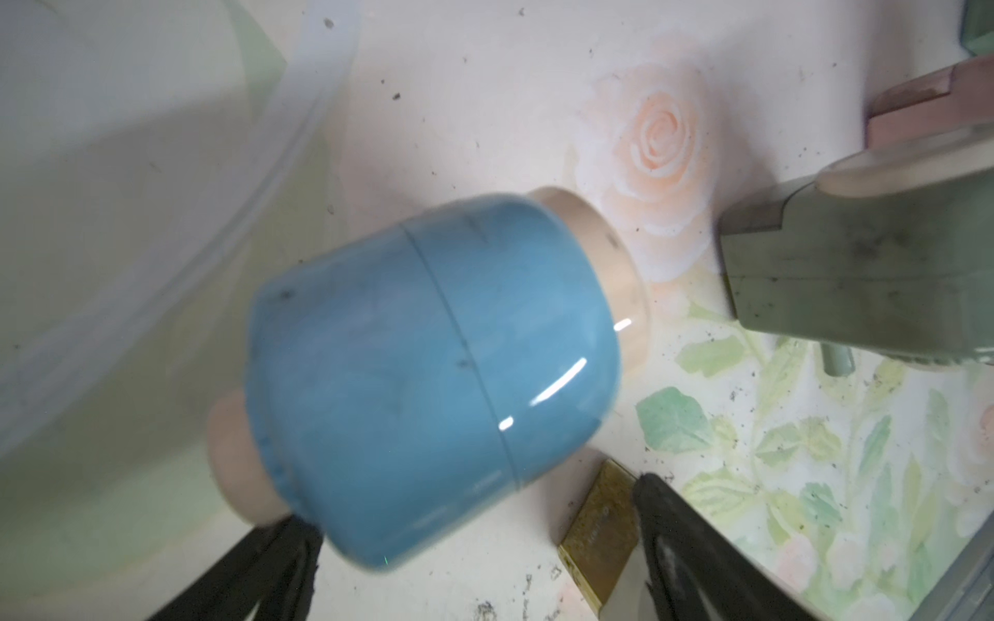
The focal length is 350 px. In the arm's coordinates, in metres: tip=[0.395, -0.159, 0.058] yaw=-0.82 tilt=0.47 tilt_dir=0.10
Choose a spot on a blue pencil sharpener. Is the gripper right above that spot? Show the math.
Blue pencil sharpener: at (429, 375)
Spot straight below the gripper: (450, 420)
Gap right in the picture: about -0.019 m
Gap up in the picture: about 0.044 m
Picture right, in the arm's axes = (cos(yaw), sin(yaw)) = (cos(-0.82), sin(-0.82)) = (0.682, -0.731)
Picture up, in the arm's axes = (-sin(yaw), cos(yaw)) = (0.731, 0.682)
Move = gap right * picture right + gap up * picture up = -0.019 * (0.682, -0.731) + 0.044 * (0.731, 0.682) = (0.019, 0.044) m
Goal = tip + move = (0.395, -0.159) + (0.019, 0.044) = (0.414, -0.115) m
Distance to move = sqrt(0.019^2 + 0.044^2) = 0.048 m
Lined up (within 0.02 m)? 0.048 >= 0.02, so no
